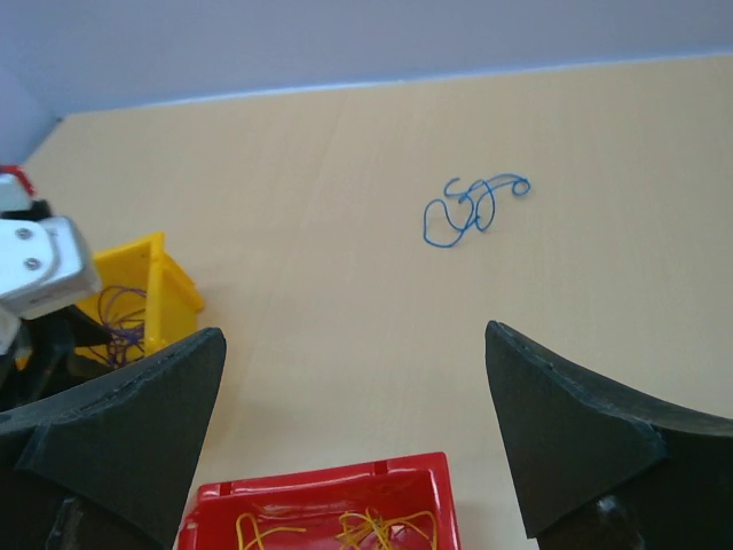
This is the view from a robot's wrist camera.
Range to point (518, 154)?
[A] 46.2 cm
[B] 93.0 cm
[A] 46.2 cm
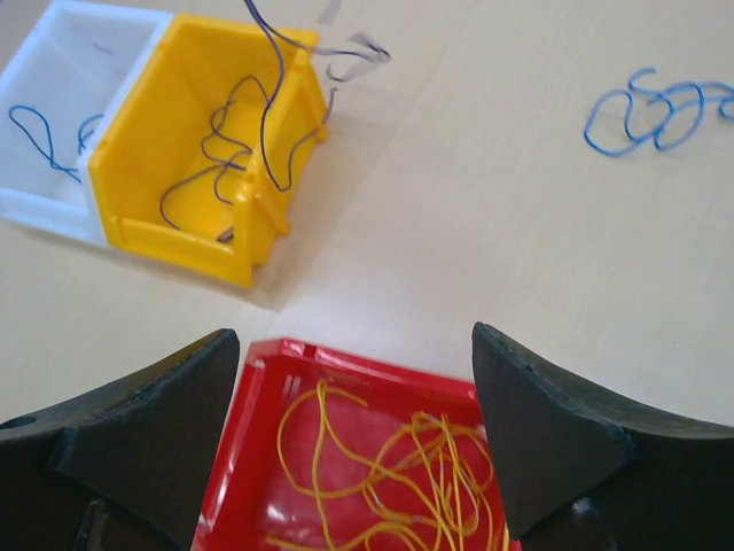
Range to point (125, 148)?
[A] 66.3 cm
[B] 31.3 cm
[B] 31.3 cm
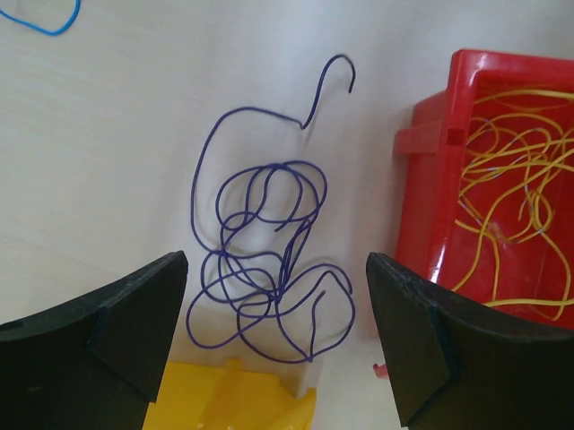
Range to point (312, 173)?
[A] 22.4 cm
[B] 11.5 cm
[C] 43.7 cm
[A] 22.4 cm
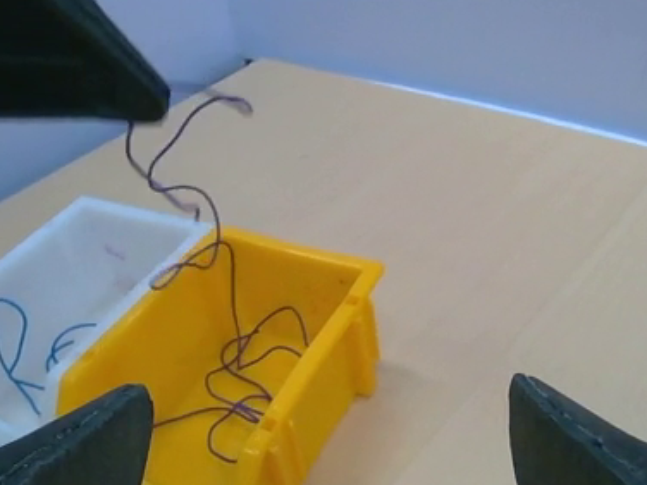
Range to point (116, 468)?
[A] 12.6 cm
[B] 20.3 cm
[A] 12.6 cm
